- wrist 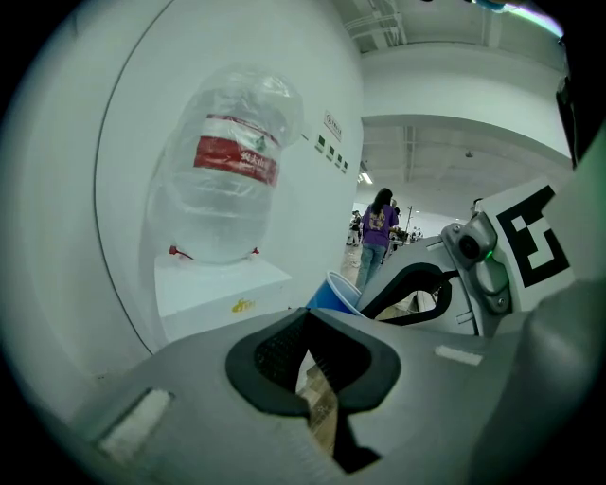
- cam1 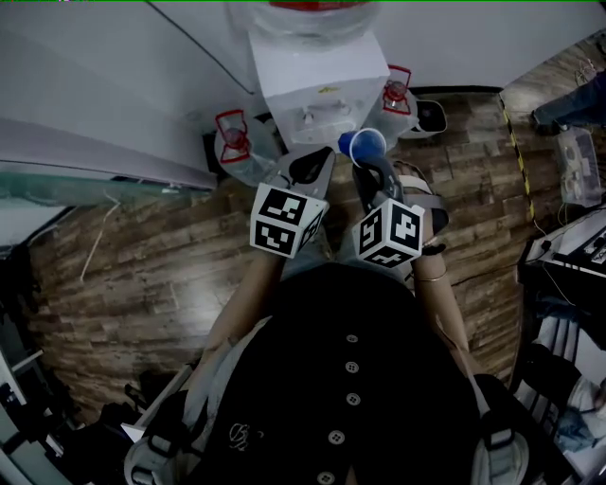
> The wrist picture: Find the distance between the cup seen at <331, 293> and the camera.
12.6 centimeters
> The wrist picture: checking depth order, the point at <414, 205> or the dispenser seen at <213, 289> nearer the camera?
the dispenser seen at <213, 289>
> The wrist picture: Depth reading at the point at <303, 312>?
10.2 centimeters
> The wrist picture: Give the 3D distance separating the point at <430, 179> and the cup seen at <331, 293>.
636.7 centimeters
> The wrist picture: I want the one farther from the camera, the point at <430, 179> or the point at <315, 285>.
the point at <430, 179>
